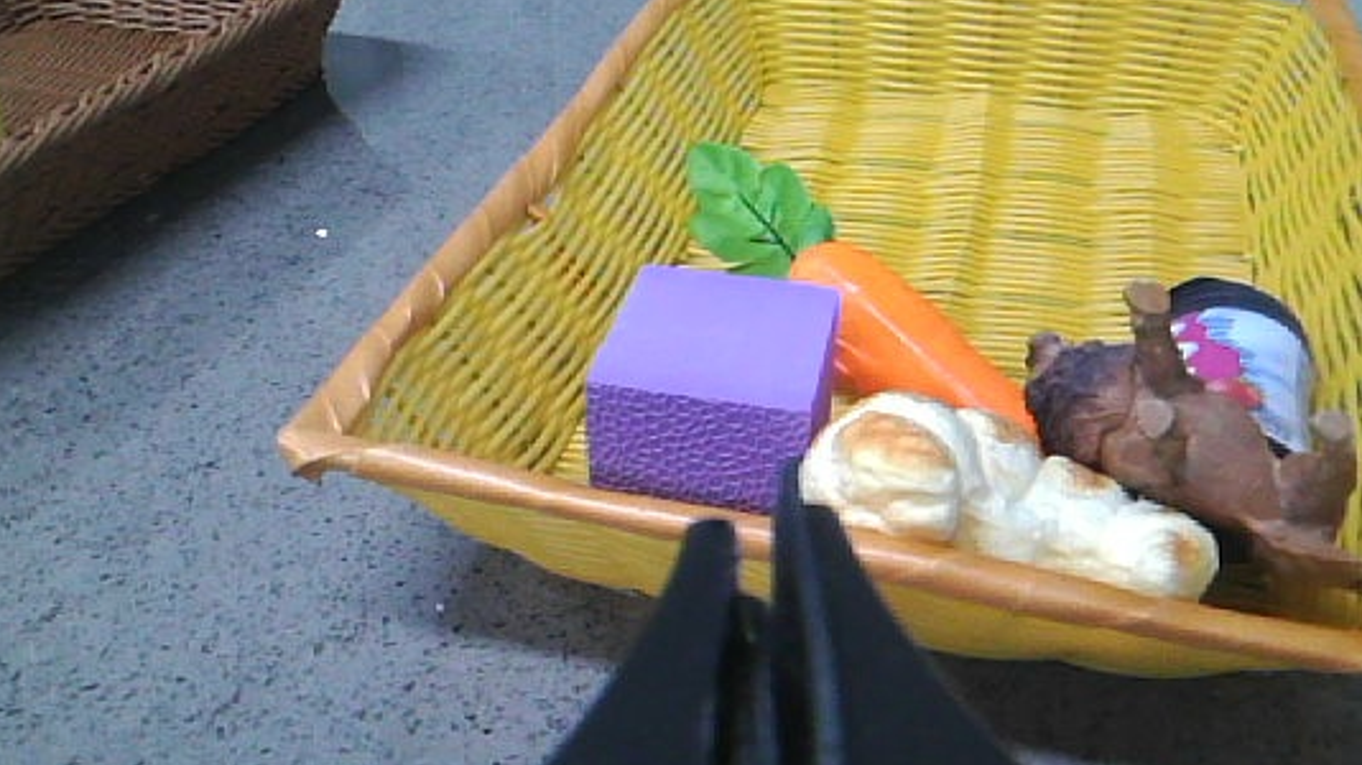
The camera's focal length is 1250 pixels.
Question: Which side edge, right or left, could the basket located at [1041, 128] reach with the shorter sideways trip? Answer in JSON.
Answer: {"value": "right"}

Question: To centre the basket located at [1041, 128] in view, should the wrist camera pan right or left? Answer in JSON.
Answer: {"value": "right"}

